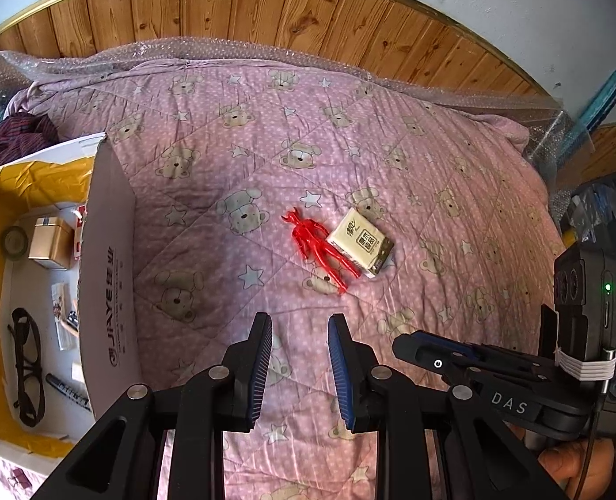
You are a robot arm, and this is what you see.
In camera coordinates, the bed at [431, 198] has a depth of 42.3 cm.
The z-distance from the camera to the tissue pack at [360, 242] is 32.4 cm.
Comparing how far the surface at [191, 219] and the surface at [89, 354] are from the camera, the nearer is the surface at [89, 354].
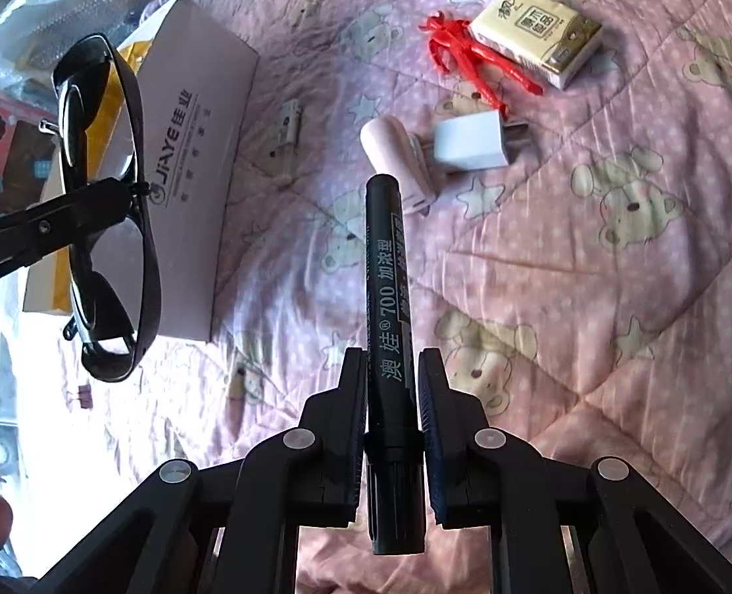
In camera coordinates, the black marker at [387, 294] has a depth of 12.5 cm.
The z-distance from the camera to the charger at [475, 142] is 21.5 cm.
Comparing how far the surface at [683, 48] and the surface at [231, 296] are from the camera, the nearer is the surface at [683, 48].
